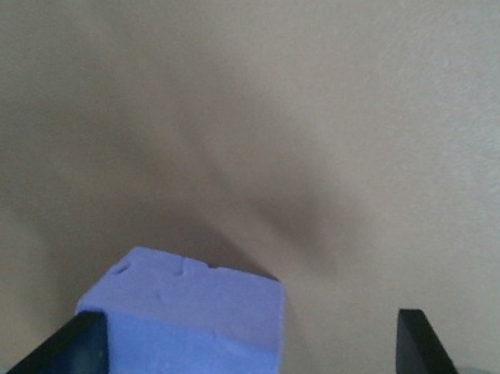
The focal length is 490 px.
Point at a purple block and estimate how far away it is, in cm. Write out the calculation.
Position in the image: (194, 328)
Endpoints: (110, 348), (275, 373)
Span in the image = sqrt((275 - 110)**2 + (373 - 348)**2) = 167 px
True span ~ 4.9 cm
Depth = focal length * true span / span in the image = 490 * 4.9 / 167 = 14.4 cm
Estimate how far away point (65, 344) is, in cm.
12.4
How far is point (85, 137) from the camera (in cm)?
18.5
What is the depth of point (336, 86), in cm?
17.6
